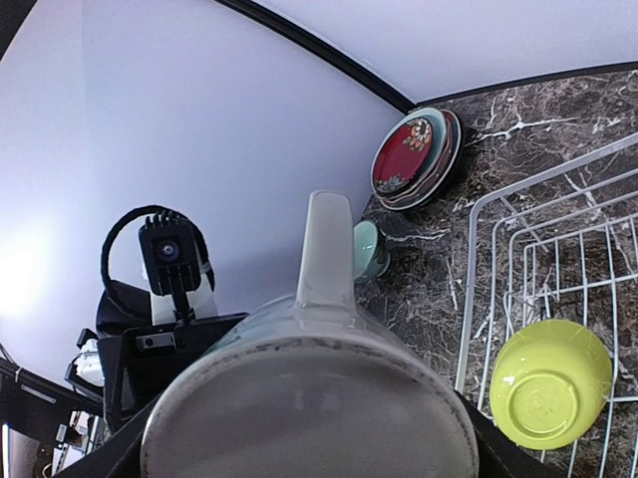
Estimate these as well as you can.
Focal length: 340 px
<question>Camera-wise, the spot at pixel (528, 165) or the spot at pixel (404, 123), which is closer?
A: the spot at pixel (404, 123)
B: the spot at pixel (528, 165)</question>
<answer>B</answer>
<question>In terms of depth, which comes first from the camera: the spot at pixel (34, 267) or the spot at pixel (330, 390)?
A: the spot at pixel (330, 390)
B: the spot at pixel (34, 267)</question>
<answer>A</answer>
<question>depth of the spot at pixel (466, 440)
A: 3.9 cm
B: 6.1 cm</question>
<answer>B</answer>
